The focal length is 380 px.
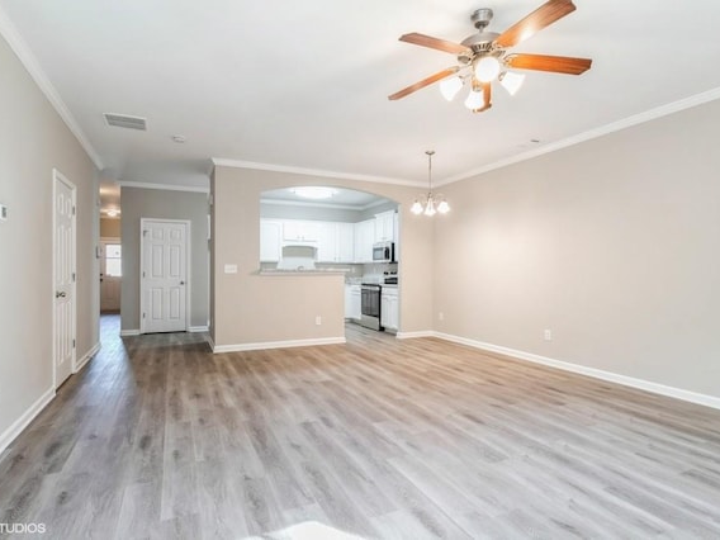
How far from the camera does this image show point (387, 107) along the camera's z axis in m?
3.53

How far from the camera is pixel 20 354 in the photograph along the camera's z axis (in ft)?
8.46

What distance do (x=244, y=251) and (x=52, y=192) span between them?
7.71 feet

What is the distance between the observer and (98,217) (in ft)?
17.5

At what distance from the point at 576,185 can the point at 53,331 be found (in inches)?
217

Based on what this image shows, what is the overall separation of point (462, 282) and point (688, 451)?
367cm

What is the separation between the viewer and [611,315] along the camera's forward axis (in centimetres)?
405

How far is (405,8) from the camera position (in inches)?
87.2

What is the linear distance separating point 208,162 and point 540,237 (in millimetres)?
4561

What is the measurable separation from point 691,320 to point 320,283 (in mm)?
4291

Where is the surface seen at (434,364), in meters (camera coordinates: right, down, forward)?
(0.90, 1.15, 4.67)

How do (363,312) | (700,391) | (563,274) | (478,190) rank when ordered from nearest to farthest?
(700,391), (563,274), (478,190), (363,312)

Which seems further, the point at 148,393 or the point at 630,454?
the point at 148,393

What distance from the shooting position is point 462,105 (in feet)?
11.7

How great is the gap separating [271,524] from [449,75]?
271 cm

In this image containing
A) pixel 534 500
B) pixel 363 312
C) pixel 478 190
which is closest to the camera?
pixel 534 500

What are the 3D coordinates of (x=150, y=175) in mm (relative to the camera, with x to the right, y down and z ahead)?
(-3415, -1535, 6038)

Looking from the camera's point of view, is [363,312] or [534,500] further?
[363,312]

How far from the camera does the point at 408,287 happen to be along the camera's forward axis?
645 cm

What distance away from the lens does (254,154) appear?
489 cm

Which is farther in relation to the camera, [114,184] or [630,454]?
[114,184]

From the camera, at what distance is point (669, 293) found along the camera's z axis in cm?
361

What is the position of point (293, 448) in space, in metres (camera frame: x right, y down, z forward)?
(-0.44, 1.16, 2.45)
